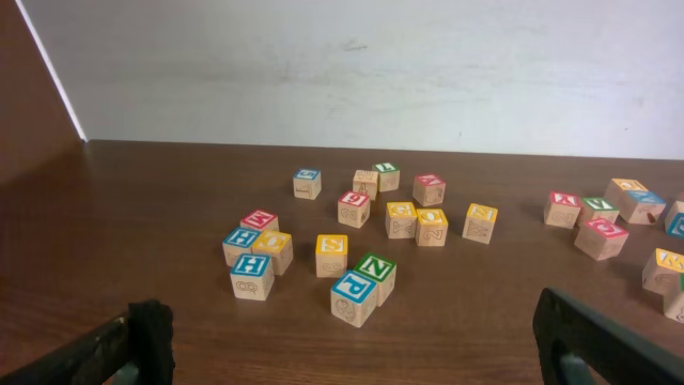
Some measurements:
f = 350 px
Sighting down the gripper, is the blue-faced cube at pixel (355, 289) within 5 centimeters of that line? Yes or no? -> no
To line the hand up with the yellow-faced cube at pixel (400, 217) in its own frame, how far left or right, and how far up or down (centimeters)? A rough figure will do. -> It's 6 centimeters right and 12 centimeters down in the gripper's frame.
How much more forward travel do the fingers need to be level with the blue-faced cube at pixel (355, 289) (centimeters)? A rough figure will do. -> Around 15 centimeters forward.
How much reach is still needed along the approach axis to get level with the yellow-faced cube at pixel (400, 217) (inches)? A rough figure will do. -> Estimated 10 inches.
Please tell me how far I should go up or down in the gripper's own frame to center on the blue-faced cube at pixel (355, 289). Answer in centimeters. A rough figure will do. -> For the arm to point straight at the blue-faced cube at pixel (355, 289), its up/down shift in the gripper's frame is 13 centimeters down.
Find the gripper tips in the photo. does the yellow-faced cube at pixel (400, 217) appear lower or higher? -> In the photo, the yellow-faced cube at pixel (400, 217) appears higher than the gripper tips.
